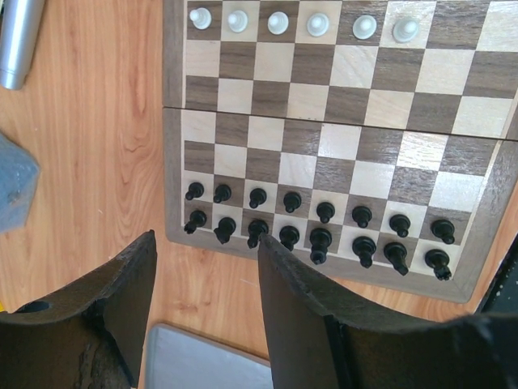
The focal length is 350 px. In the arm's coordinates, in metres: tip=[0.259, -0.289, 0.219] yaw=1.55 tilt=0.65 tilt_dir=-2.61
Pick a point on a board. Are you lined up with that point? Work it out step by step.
Board: pixel (376, 123)
Where the gripper would land if lowered vertically: (282, 154)
Error right in the picture ~ 0.071 m
Error up in the picture ~ 0.031 m
Picture right, in the arm's axes = (cos(yaw), sin(yaw)) = (cos(1.55), sin(1.55)) = (0.021, 1.000)
Picture up, in the arm's axes = (-sin(yaw), cos(yaw)) = (-1.000, 0.021)
Move = error right * picture right + error up * picture up = 0.071 * (0.021, 1.000) + 0.031 * (-1.000, 0.021) = (-0.030, 0.072) m
Target = tip + move = (0.259, -0.289) + (-0.030, 0.072) = (0.229, -0.217) m
Length of the move = sqrt((-0.030)**2 + 0.072**2) = 0.078 m
Lined up (within 0.02 m)? 0.078 >= 0.02, so no
